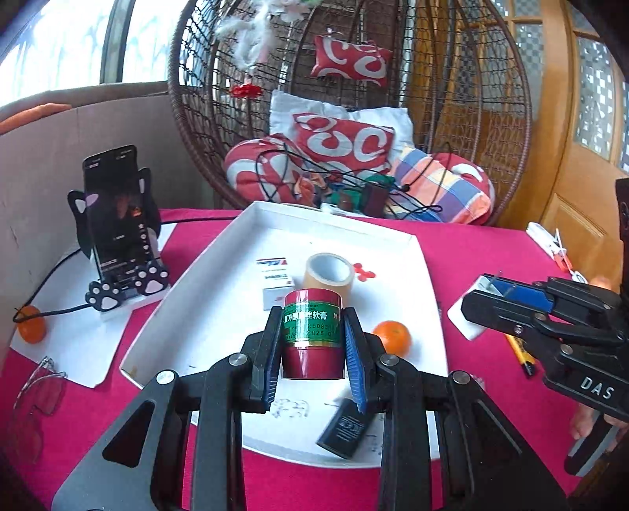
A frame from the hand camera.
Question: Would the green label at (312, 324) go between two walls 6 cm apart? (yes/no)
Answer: Yes.

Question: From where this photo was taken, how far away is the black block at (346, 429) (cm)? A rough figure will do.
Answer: 14 cm.

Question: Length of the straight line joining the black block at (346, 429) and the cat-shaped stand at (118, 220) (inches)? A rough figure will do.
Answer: 11 in.

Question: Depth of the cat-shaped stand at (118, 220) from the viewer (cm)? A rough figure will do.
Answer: 20 cm.

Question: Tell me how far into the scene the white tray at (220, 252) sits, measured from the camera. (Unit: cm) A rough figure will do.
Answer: 28 cm.

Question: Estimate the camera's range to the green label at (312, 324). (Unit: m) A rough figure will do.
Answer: 0.10 m.

